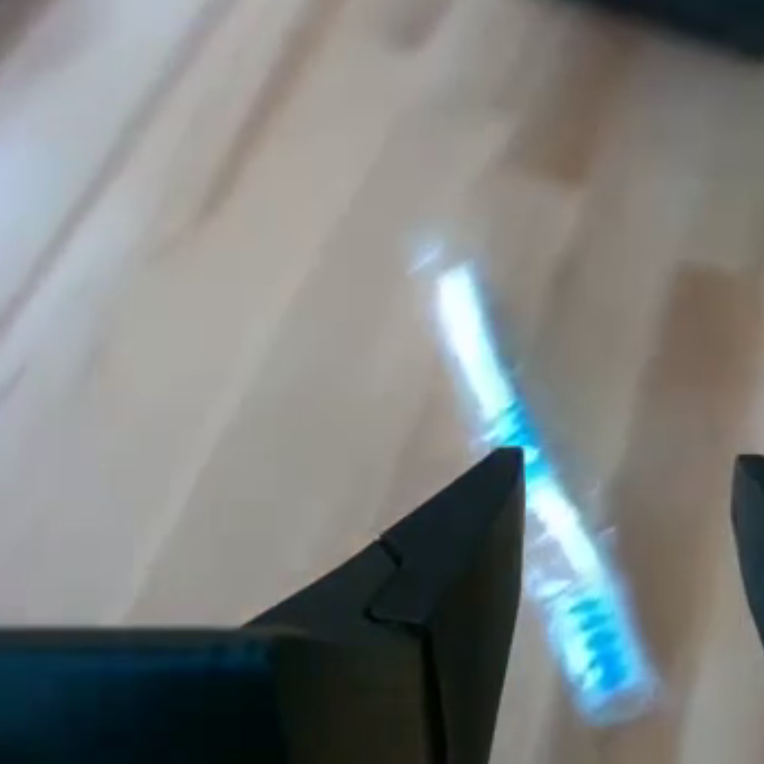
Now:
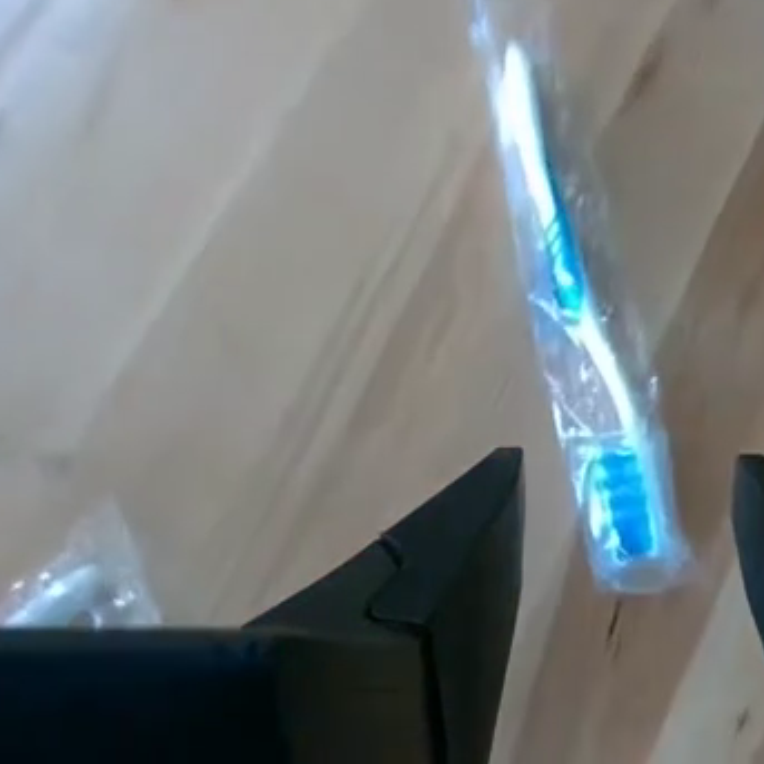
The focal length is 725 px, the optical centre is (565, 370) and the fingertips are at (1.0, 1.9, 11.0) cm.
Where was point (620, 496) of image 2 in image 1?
[591, 637]
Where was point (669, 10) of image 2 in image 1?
[572, 227]
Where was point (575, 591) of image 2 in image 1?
[563, 730]
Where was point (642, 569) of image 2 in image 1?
[618, 701]
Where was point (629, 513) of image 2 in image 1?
[601, 652]
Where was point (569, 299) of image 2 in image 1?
[530, 467]
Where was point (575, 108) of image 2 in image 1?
[510, 312]
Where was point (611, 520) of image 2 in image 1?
[586, 661]
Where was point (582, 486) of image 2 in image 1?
[556, 635]
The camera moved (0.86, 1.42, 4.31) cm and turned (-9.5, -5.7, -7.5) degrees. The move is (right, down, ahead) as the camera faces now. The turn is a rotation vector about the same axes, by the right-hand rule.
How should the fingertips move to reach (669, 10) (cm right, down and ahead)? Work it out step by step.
Same point in image 1: (572, 227)
Lens distortion: small
With the camera's turn undone = (572, 227) rotated by (9.5, 5.7, 7.5) degrees = (674, 103)
Disparity in y = 103 - 10 = 93 px
Pixels from centre = 103 - 370 = -267 px
Depth = (focal length * move down - pixels from centre * move ahead) / disparity = (725 * 1.42 - (-267) * 4.31) / 93 = (1029.5 - (-1150.77)) / 93 = 2180.27 / 93 = 23.4 cm
Right of the camera ~ 3.4 cm
Down from the camera ~ -11.8 cm
From the fingertips = (right, down, depth) - fingertips = (3.4, -11.8, 23.4) - (1.0, 1.9, 11.0) = (2.4, -13.7, 12.4) cm
Between the fingers? no
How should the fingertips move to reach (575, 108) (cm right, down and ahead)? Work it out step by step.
Same point in image 1: (510, 312)
Lens distortion: small
With the camera's turn undone = (510, 312) rotated by (9.5, 5.7, 7.5) degrees = (598, 187)
Disparity in y = 187 - 108 = 79 px
Pixels from centre = 187 - 370 = -183 px
Depth = (focal length * move down - pixels from centre * move ahead) / disparity = (725 * 1.42 - (-183) * 4.31) / 79 = (1029.5 - (-788.73)) / 79 = 1818.23 / 79 = 23.0 cm
Right of the camera = (x - centre x) * depth / focal length = (575 - 565) * 23.0 / 725 = 0.3 cm
Down from the camera = (y - centre y) * depth / focal length = (108 - 370) * 23.0 / 725 = -8.3 cm
From the fingertips = (right, down, depth) - fingertips = (0.3, -8.3, 23.0) - (1.0, 1.9, 11.0) = (-0.7, -10.2, 12.0) cm
Between the fingers? no
